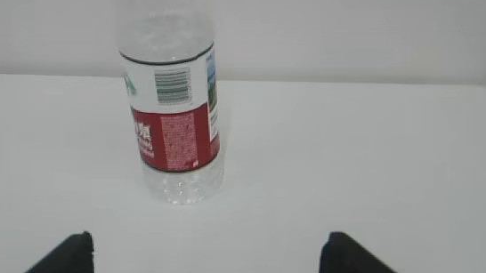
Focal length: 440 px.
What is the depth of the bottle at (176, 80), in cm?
29.2
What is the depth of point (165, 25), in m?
0.27
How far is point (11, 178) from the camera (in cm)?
38.2
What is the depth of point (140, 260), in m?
0.31
